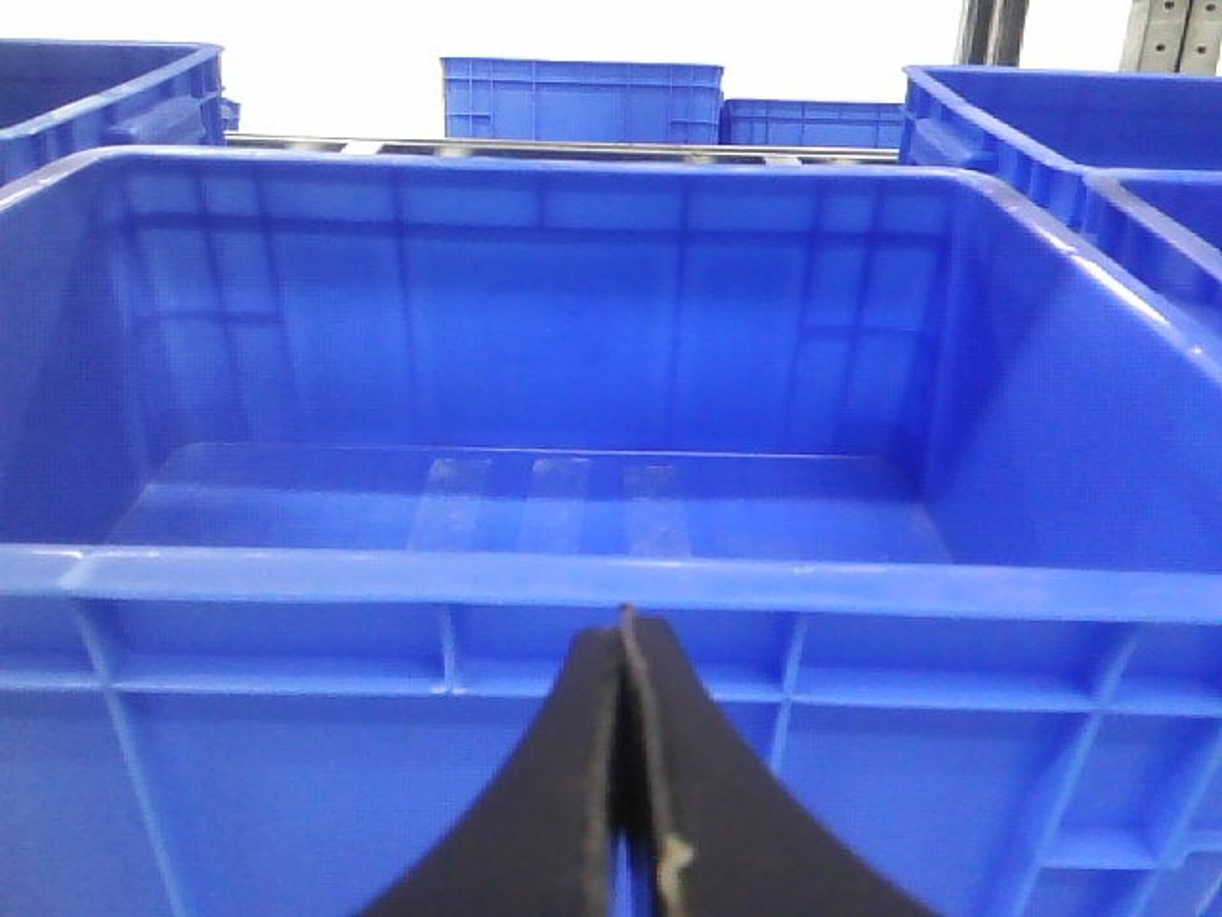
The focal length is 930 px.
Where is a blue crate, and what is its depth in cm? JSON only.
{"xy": [506, 100], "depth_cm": 123.2}
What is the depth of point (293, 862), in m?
0.224
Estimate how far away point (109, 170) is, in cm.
42.4
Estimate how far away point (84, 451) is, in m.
0.412
